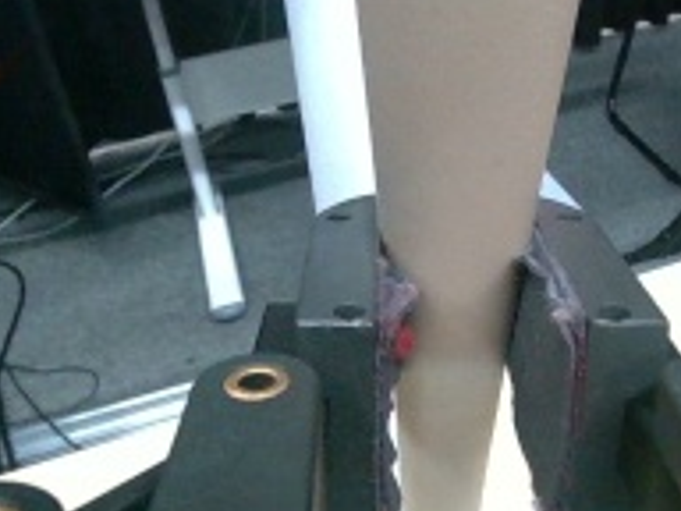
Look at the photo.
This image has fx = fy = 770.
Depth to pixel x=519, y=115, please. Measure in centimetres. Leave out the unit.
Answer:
7.7
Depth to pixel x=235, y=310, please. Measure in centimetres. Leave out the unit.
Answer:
154.2
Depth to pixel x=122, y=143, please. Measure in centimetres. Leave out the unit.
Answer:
216.6
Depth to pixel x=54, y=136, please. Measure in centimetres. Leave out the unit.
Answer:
178.8
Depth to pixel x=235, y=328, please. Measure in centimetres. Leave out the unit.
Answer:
152.7
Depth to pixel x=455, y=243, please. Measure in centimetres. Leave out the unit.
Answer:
8.7
